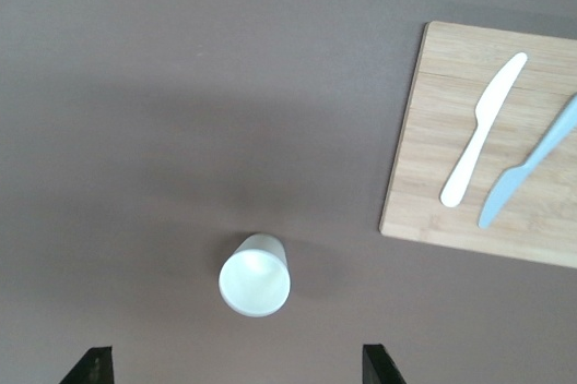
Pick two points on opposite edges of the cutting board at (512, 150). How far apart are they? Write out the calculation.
Real span ≈ 24.1 cm
Opposite edges: (495, 254), (531, 35)
Apparent span = sqrt((531 - 495)^2 + (254 - 35)^2) = 222 px
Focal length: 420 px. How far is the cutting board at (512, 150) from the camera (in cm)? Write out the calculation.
Distance from the camera = focal length * real span / apparent span = 420 * 24.1 / 222 = 45.6 cm
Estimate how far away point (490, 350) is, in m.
0.534
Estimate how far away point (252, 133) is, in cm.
49.3
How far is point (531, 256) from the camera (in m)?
0.488
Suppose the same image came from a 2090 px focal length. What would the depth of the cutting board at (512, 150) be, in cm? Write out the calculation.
Distance from the camera = focal length * real span / apparent span = 2090 * 24.1 / 222 = 226.9 cm
